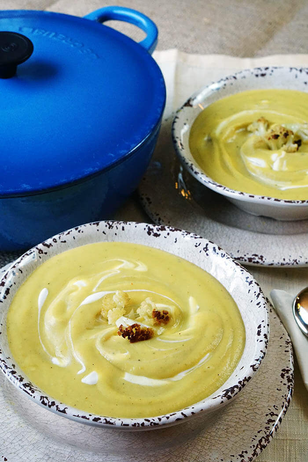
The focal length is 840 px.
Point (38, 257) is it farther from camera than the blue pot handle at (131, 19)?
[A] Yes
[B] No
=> [B] No
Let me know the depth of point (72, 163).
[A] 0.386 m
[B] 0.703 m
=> [B] 0.703 m
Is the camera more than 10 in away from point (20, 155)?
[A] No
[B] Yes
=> [B] Yes
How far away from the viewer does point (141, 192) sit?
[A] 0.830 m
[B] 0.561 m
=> [A] 0.830 m
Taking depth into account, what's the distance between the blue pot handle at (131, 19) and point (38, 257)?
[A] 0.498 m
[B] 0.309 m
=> [B] 0.309 m
